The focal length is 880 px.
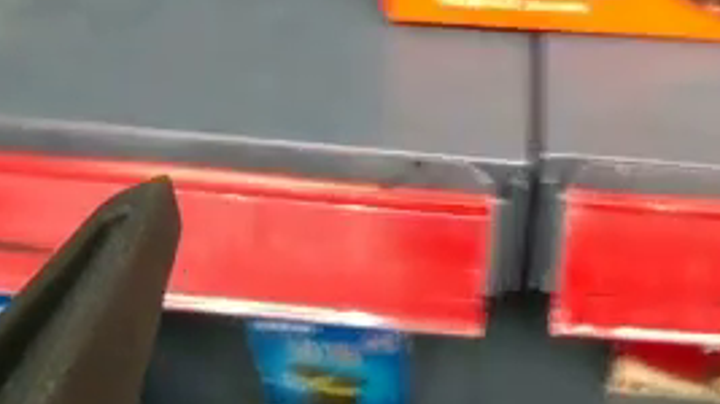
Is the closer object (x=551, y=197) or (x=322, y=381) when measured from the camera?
(x=551, y=197)

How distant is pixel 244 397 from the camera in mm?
638

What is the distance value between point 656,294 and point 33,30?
195 millimetres

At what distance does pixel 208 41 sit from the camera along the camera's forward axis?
269 mm

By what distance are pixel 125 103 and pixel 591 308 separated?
0.140 m

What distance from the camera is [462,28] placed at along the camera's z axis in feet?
0.888

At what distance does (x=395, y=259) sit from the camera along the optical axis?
239 millimetres

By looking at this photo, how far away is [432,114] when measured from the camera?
0.245 metres

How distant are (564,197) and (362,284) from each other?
60 mm

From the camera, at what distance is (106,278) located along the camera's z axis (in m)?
0.102

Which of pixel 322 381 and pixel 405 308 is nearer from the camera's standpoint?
pixel 405 308

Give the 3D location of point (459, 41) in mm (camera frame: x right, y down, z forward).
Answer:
(31, -48, 266)

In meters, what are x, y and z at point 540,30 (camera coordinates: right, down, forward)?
(0.056, -0.053, 0.269)

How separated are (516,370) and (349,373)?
148mm

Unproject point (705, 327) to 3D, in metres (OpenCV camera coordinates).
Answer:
(0.095, 0.034, 0.232)

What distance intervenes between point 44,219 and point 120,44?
5.7cm

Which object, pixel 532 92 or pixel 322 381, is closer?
pixel 532 92

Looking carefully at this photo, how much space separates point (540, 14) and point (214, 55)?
0.317 feet

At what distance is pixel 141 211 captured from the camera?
114mm

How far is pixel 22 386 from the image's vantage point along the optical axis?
8.9 cm

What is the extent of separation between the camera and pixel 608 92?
0.812 ft
